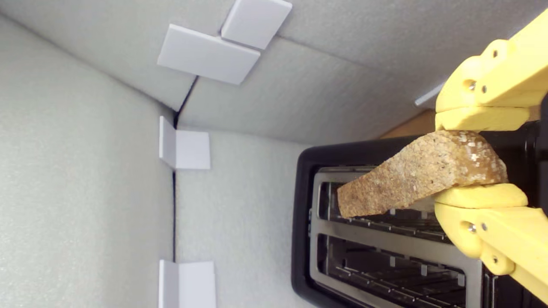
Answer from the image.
(1) Depth of the point at (126, 140) from the viewer?
[A] 435 centimeters
[B] 44 centimeters
[C] 203 centimeters
[D] 95 centimeters
Solution: B
(2) So how far away from us is the point at (181, 245) in this picture?
[A] 51 centimeters
[B] 10 centimeters
[C] 30 centimeters
[D] 18 centimeters
Solution: A
(3) Please determine whether the point at (36, 176) is closer to the camera than the point at (208, 171).
[A] Yes
[B] No
Solution: A
